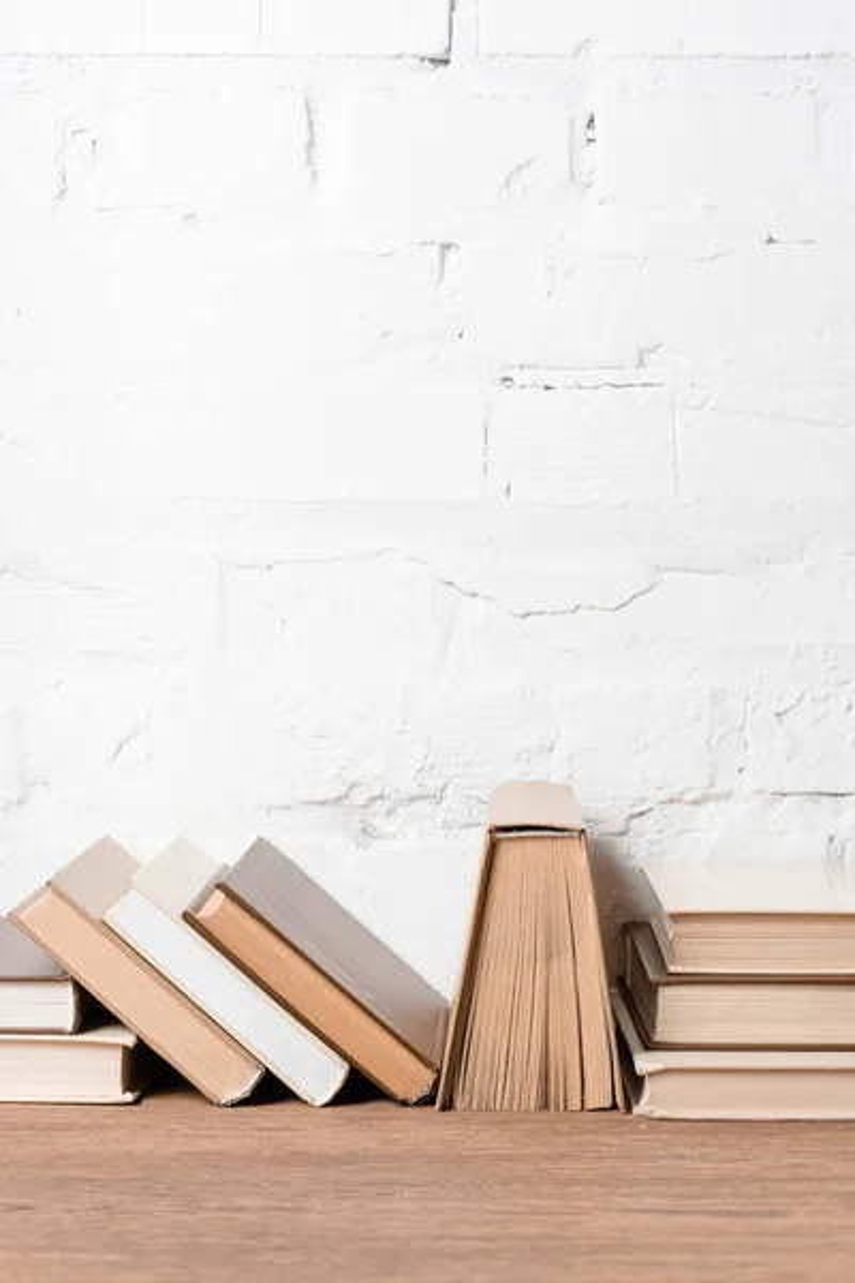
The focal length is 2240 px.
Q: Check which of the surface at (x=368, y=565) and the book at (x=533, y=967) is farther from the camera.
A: The surface at (x=368, y=565) is the farther one.
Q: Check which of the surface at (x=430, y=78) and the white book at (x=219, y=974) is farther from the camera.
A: The surface at (x=430, y=78) is the farther one.
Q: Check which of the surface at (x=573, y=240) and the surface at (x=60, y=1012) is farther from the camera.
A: The surface at (x=573, y=240) is the farther one.
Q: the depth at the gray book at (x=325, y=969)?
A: I'd say 4.6 feet.
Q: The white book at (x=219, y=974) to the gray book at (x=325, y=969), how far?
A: ~0.2 feet
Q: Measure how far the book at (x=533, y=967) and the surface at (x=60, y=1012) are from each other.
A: Somewhere around 1.0 feet.
